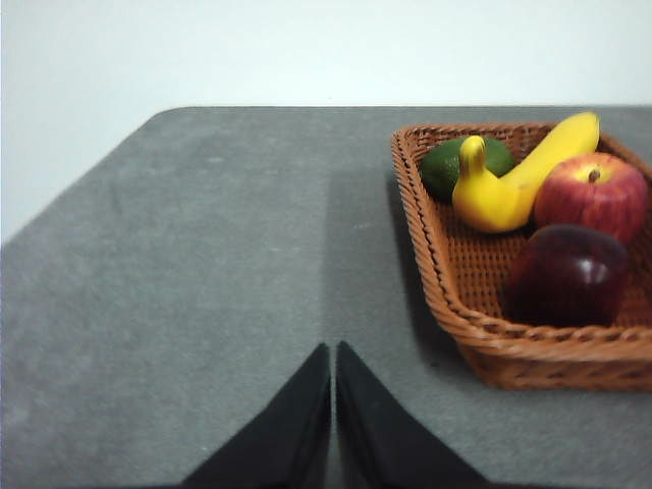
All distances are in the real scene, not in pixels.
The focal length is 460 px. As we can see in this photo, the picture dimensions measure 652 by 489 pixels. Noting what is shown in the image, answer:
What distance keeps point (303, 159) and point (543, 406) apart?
370mm

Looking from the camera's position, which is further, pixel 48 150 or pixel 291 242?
pixel 48 150

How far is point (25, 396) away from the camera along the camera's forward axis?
0.835 feet

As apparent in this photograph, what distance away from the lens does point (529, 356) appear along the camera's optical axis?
204mm

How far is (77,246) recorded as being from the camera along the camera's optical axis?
381mm

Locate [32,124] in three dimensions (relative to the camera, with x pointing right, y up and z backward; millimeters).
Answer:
(-466, 186, -717)

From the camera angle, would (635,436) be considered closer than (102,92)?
Yes

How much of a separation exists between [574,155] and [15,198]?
83.7cm

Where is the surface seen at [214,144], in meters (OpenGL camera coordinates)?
(-0.148, 0.126, -0.576)

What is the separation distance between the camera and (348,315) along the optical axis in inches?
12.16

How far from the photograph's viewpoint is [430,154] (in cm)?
40.8

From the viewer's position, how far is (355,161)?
20.70 inches

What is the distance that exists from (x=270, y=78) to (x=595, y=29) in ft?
1.50

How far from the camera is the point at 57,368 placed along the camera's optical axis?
0.27m

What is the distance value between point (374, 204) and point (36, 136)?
23.47 inches

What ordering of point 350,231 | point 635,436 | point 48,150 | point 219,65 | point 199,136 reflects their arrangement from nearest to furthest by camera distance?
point 635,436
point 350,231
point 199,136
point 219,65
point 48,150

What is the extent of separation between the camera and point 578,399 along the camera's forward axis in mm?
253

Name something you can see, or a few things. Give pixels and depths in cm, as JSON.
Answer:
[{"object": "plum", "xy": [565, 275], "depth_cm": 25.0}, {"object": "wicker basket", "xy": [428, 256], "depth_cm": 25.9}, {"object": "red apple", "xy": [591, 194], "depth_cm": 30.1}, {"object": "green fruit", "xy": [448, 162], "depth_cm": 39.2}]
